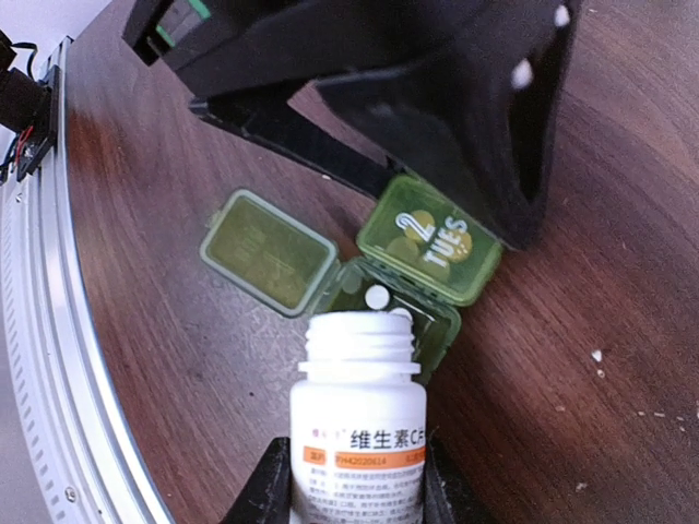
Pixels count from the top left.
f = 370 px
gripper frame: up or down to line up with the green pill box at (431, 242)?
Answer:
up
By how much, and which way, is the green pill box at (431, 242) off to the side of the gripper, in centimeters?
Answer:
right by 2.0 cm
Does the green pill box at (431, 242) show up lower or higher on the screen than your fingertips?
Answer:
higher
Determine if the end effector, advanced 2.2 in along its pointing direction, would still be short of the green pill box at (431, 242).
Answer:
no
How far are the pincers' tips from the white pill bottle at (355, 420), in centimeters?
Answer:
2.8 cm
